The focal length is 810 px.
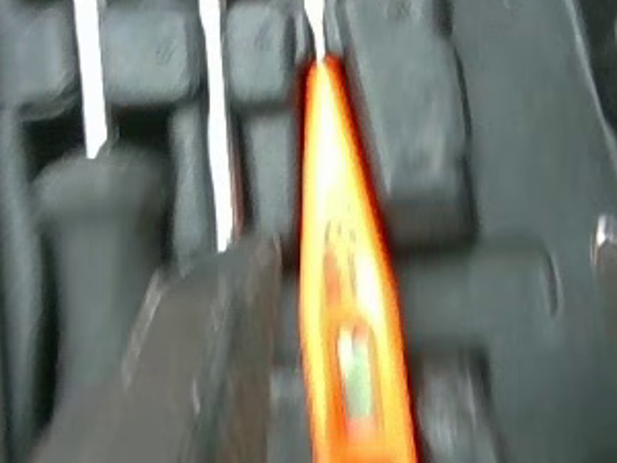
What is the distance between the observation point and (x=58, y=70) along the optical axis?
154 mm

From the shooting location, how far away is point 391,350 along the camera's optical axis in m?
0.142

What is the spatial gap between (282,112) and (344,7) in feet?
0.077

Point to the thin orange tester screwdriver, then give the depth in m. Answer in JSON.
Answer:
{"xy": [350, 418], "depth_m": 0.140}

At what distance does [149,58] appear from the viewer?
0.155m

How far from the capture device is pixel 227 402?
0.070 metres

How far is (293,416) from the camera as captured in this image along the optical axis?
0.482ft

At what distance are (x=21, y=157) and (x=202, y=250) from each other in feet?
0.121

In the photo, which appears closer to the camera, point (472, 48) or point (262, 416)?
point (262, 416)

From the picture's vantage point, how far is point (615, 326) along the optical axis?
0.095 meters

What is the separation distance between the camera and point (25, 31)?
156 millimetres

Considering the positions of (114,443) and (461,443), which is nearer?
(114,443)

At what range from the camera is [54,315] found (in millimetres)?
146

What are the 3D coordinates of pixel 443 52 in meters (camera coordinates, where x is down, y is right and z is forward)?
(-0.034, 0.026, 0.153)

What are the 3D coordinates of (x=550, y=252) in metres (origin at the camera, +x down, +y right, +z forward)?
(0.004, 0.047, 0.153)

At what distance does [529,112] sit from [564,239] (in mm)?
26

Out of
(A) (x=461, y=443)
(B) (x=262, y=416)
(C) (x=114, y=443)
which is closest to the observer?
(C) (x=114, y=443)
